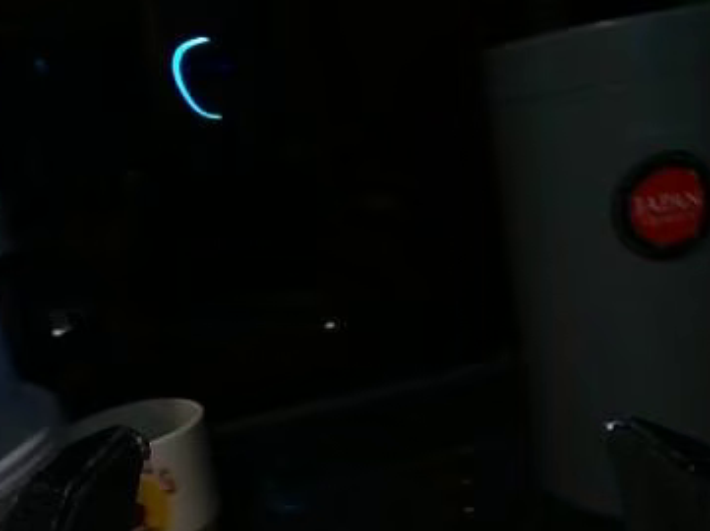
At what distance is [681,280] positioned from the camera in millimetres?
362

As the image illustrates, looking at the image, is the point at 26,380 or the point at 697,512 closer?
the point at 697,512

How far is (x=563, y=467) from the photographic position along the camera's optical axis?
1.338 ft

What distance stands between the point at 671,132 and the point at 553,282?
83mm

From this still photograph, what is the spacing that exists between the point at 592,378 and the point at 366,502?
0.518ft

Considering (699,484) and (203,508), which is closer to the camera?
(699,484)

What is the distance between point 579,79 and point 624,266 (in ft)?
0.279

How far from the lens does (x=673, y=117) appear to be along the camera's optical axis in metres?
0.351

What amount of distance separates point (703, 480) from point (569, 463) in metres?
0.338

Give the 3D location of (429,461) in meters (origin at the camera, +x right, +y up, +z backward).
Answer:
(0.048, -0.124, -0.497)

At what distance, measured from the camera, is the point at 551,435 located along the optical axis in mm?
412

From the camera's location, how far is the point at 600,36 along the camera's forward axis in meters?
0.351

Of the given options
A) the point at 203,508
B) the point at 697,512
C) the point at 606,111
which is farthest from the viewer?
the point at 203,508

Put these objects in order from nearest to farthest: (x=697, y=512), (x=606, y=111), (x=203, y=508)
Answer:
(x=697, y=512) < (x=606, y=111) < (x=203, y=508)

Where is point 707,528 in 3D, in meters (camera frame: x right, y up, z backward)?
(0.036, -0.027, -0.080)

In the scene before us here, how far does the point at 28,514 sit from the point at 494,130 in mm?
347

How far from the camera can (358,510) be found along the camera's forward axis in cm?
45.1

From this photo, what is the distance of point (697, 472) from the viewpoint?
8.5cm

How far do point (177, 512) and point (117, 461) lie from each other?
0.336m

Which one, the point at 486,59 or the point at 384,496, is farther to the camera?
the point at 384,496

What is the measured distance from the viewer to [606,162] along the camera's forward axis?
0.357 meters

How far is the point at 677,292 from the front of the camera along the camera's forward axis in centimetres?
36.3

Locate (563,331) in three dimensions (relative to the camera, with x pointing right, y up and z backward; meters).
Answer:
(0.101, -0.032, -0.385)
